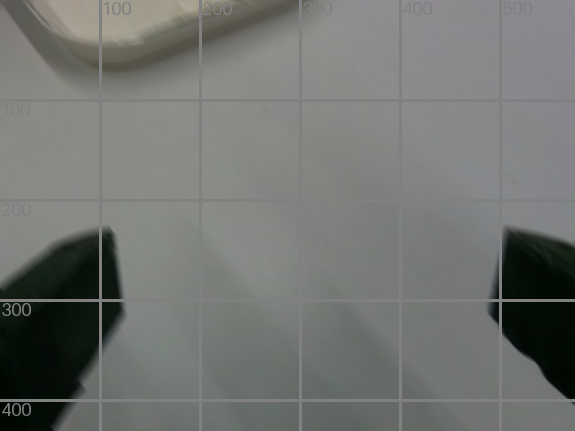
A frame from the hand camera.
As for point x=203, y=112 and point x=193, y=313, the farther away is point x=203, y=112.
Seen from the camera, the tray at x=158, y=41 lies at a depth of 16 centimetres.
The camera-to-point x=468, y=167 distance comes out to 18 centimetres.
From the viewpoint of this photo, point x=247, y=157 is 16 centimetres away.
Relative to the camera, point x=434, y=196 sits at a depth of 17 centimetres.
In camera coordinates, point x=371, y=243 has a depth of 15 centimetres.
